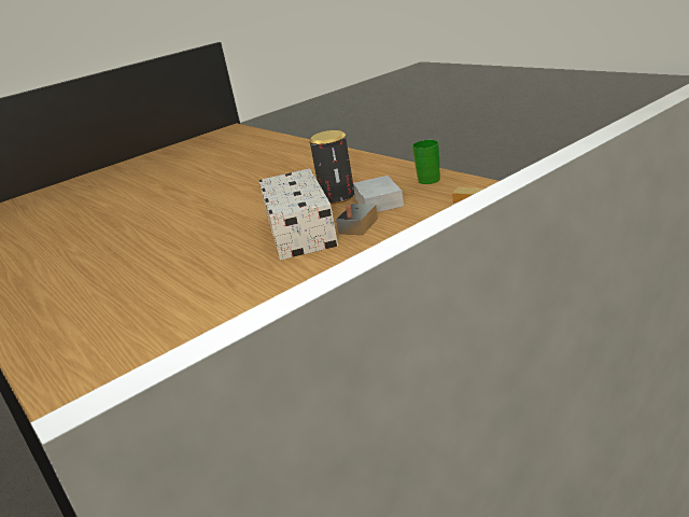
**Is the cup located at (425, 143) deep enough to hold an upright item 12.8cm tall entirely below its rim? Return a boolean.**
False

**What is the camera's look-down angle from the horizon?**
About 27 degrees.

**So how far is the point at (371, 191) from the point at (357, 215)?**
About 9.5cm.

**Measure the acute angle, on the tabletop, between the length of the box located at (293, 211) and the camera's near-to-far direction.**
About 8 degrees.

